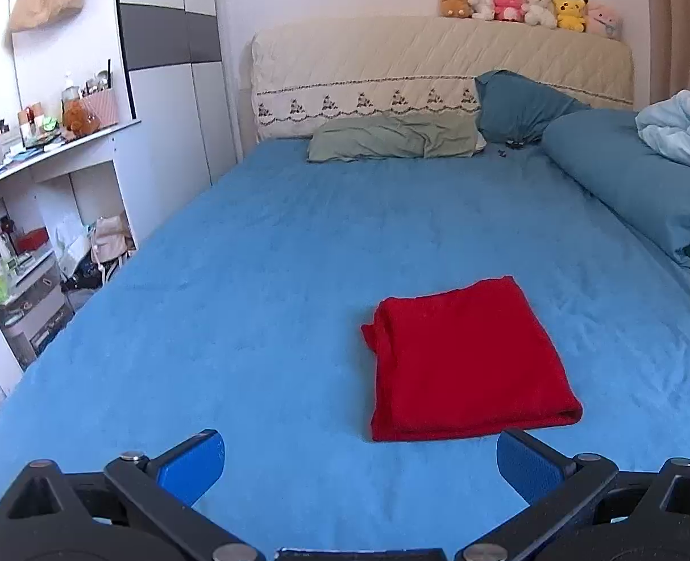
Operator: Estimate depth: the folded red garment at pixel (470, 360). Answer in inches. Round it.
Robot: 18 inches.
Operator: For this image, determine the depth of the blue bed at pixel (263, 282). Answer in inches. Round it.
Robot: 28 inches.
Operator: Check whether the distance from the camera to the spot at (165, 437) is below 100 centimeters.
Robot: Yes.
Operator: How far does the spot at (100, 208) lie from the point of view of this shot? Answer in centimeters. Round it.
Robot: 118 centimeters.
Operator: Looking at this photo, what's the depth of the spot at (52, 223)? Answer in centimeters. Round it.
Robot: 110 centimeters.
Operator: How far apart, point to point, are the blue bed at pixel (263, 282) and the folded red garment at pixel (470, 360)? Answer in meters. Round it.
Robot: 0.38 meters.
